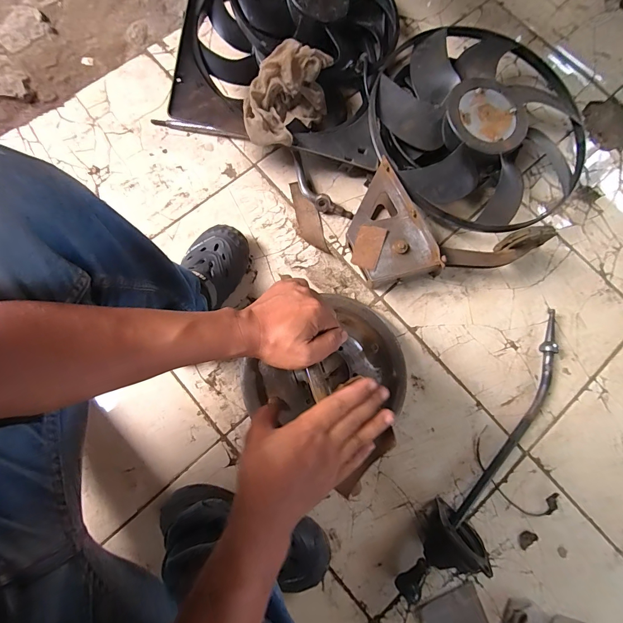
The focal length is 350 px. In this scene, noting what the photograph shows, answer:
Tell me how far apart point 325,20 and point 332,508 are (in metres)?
0.936

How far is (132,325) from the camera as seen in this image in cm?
28.5

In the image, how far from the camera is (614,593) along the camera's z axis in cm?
59.1

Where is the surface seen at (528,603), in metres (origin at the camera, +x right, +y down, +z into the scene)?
(0.365, 0.491, 0.580)

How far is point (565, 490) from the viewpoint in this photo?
62.7 centimetres

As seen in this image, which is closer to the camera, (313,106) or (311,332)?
(311,332)

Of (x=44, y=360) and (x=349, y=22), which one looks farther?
(x=349, y=22)

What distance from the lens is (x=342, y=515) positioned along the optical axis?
2.017 feet

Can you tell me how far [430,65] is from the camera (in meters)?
0.705

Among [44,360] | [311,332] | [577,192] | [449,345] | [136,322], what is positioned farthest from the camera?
[577,192]

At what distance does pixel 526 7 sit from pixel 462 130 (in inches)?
19.09

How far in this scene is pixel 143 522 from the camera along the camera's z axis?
0.588m

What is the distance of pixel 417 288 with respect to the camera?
2.325 feet

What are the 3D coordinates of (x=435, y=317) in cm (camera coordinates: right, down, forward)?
(25.1, 1.2, 69.9)

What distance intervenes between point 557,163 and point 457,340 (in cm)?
46.8

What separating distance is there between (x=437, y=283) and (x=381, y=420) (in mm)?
441

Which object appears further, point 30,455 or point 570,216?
point 570,216

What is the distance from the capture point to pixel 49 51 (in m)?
0.754

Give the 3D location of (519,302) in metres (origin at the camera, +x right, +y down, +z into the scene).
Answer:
(0.423, -0.019, 0.703)

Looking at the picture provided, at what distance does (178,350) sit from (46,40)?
0.904 m

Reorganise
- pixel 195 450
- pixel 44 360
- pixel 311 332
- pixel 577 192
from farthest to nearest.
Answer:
pixel 577 192 > pixel 195 450 > pixel 311 332 > pixel 44 360

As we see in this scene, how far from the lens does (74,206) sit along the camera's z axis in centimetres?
30.0

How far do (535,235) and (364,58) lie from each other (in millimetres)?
492
